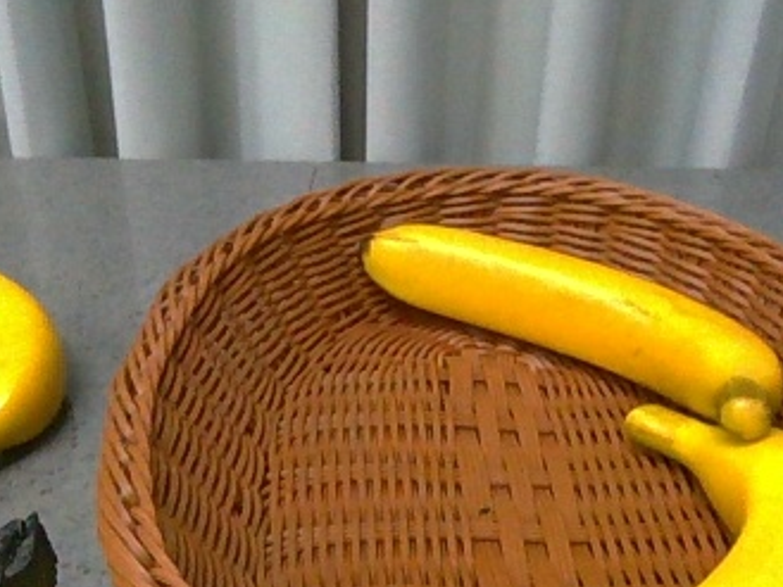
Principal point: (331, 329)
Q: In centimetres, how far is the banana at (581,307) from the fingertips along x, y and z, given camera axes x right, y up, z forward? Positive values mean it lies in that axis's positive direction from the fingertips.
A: [9.2, 3.1, 28.0]
